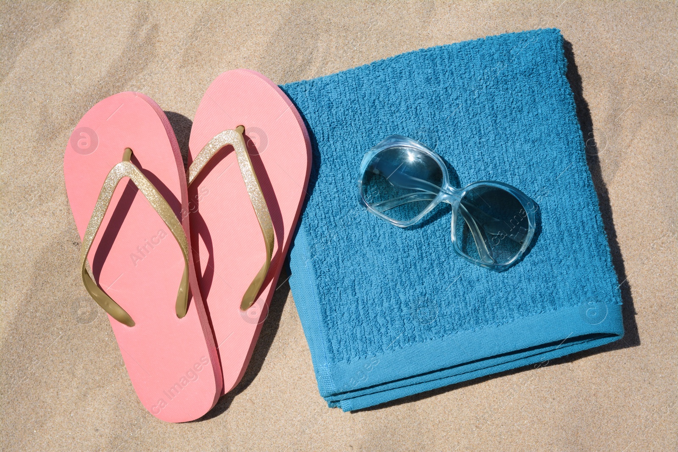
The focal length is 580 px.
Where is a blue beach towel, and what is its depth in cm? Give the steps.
Location: (414, 270)
Endpoints: (403, 395), (498, 37)
Size in the image = sqrt((498 - 403)^2 + (395 - 37)^2) = 370 px
Real size: about 28.3 cm
Distance from the camera = focal length * real size / size in the image = 580 * 28.3 / 370 = 44.4 cm
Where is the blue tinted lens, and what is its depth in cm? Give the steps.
Location: (401, 182)
Endpoints: (361, 194), (442, 170)
Size in the image = sqrt((442 - 361)^2 + (194 - 170)^2) = 84 px
Real size: about 6.2 cm
Distance from the camera = focal length * real size / size in the image = 580 * 6.2 / 84 = 42.8 cm
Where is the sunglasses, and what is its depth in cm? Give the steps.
Location: (429, 186)
Endpoints: (362, 162), (529, 242)
Size in the image = sqrt((529 - 362)^2 + (242 - 162)^2) = 185 px
Real size: about 13.7 cm
Distance from the camera = focal length * real size / size in the image = 580 * 13.7 / 185 = 43.0 cm
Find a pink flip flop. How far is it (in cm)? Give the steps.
Location: (142, 252)
Endpoints: (107, 98), (183, 420)
Size in the image = sqrt((183 - 107)^2 + (420 - 98)^2) = 331 px
Real size: about 26.3 cm
Distance from the camera = focal length * real size / size in the image = 580 * 26.3 / 331 = 46.1 cm
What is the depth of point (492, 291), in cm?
43.7
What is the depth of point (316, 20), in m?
0.492
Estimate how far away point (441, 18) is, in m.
0.493
